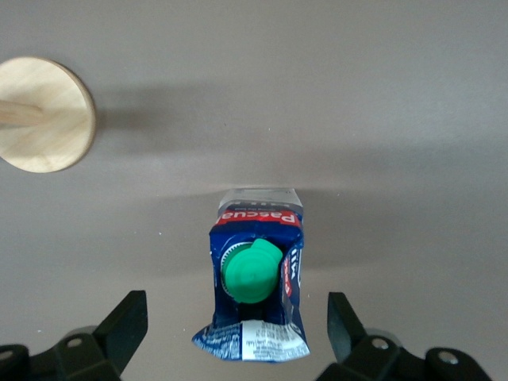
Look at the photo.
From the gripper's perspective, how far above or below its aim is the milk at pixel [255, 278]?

0.017m up

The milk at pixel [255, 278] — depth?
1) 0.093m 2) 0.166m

2

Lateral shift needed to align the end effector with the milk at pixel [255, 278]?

0.010m right

